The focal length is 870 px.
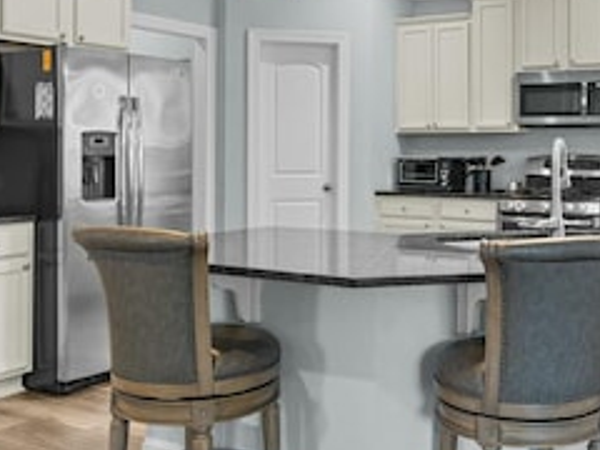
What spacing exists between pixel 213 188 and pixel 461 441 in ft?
12.4

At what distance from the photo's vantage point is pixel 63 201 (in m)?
4.51

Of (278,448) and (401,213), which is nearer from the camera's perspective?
(278,448)

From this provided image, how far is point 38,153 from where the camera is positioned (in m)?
4.53

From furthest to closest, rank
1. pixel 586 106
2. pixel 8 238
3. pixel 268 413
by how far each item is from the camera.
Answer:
pixel 586 106, pixel 8 238, pixel 268 413

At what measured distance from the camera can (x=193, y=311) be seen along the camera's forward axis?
2.45 m

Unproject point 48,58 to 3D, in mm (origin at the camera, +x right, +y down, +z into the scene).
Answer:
(-1241, -842, 4454)

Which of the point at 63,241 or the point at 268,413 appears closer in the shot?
the point at 268,413

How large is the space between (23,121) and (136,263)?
2.40m

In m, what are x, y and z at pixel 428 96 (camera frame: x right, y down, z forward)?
(1.00, -1.00, 6.56)

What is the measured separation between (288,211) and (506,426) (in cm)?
425

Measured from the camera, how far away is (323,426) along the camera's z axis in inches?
112

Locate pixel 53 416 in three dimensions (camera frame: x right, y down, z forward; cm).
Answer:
(-112, 87, 430)

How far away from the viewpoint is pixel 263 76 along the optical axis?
634 centimetres

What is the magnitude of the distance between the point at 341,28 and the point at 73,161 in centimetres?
261

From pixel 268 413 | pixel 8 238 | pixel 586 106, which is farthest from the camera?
pixel 586 106

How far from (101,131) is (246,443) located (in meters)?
2.16

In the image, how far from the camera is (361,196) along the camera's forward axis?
21.4 feet

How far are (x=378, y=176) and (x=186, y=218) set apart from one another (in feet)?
6.71

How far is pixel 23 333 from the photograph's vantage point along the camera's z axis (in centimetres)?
465

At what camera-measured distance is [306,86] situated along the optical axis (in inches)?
253

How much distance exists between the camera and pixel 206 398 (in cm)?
252

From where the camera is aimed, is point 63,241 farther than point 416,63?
No
